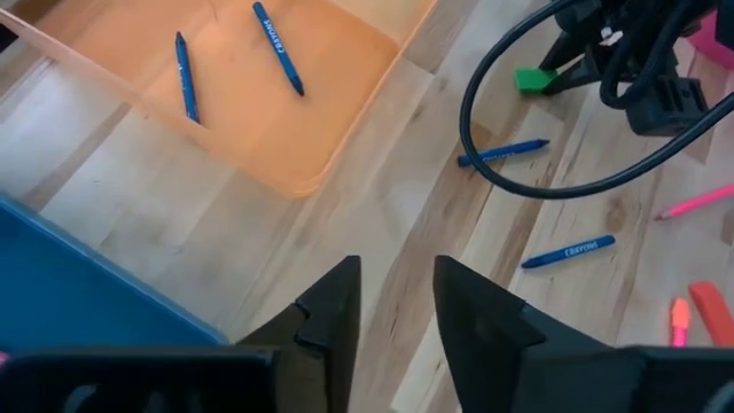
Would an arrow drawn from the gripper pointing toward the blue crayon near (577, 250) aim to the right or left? right
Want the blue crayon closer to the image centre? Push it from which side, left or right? right
